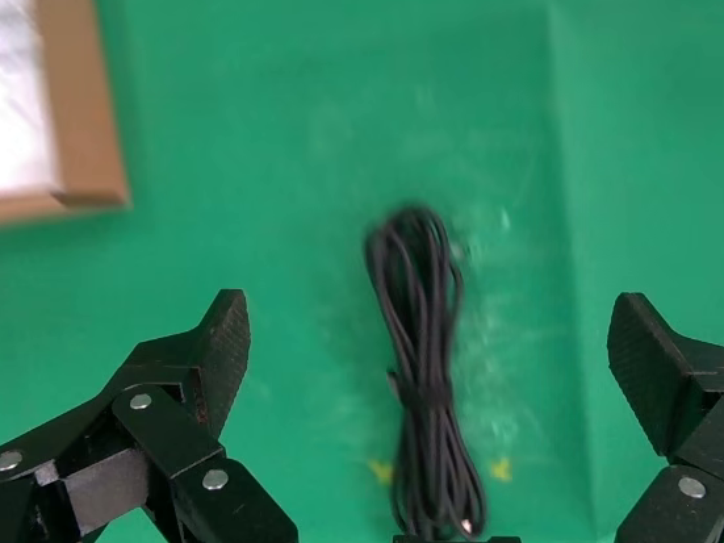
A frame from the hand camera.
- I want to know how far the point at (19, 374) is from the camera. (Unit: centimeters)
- Approx. 36.1 centimeters
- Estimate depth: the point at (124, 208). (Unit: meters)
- Approx. 0.324 meters
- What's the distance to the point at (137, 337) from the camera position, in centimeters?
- Approx. 33.6 centimeters
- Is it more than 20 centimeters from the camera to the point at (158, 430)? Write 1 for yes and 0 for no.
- 0
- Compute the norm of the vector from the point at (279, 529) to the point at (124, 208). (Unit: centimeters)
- Approx. 28.3 centimeters
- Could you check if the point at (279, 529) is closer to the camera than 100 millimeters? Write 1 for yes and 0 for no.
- 1
